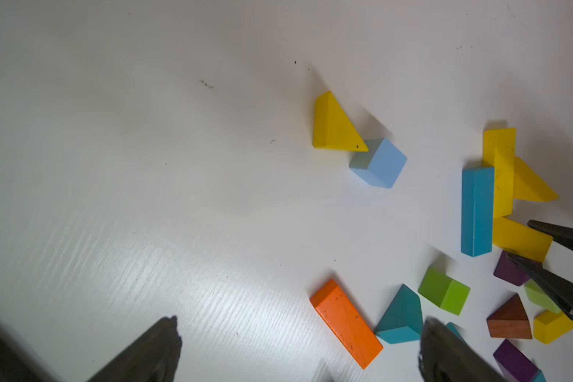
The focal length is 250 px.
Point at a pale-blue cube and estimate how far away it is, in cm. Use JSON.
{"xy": [378, 165], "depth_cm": 20.1}
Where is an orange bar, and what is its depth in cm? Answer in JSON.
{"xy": [333, 306], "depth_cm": 22.4}
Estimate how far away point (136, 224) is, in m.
0.18
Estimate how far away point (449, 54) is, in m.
0.24
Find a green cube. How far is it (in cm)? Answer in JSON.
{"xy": [446, 292], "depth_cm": 24.4}
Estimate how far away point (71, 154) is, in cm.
16.4
